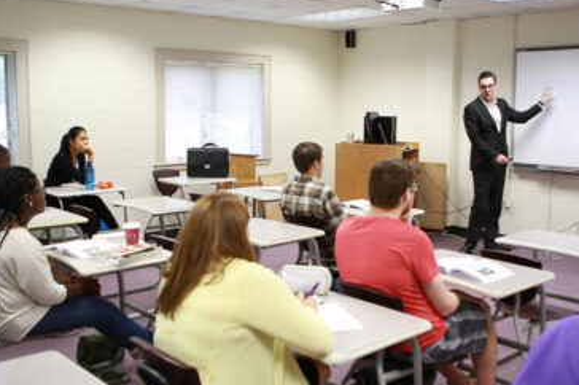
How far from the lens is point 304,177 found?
424cm

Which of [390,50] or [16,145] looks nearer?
[16,145]

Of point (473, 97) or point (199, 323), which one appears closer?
point (199, 323)

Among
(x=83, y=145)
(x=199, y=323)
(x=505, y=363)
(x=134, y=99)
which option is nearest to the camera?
(x=199, y=323)

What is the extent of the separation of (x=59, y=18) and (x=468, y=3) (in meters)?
4.27

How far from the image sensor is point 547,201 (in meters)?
6.86

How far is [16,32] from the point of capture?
613cm

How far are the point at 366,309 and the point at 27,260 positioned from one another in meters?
1.52

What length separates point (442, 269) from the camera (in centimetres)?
282

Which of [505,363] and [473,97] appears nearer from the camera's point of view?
[505,363]

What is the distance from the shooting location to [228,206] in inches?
75.6

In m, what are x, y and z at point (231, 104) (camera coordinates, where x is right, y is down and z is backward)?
(-0.76, -1.15, -7.96)

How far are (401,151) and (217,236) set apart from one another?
551 centimetres

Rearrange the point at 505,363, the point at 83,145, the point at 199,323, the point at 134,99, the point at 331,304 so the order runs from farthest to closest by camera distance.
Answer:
the point at 134,99, the point at 83,145, the point at 505,363, the point at 331,304, the point at 199,323

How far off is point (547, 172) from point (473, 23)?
200 cm

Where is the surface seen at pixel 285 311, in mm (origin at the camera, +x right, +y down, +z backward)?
(-11, 335, -1737)

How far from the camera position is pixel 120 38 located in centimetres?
682

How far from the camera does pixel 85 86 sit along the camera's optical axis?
261 inches

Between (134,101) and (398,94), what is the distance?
11.3ft

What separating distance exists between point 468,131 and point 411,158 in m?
1.34

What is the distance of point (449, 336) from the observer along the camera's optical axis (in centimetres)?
255

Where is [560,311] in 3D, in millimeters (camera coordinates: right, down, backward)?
(1495, 652, -3372)

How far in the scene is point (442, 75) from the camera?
7.51m
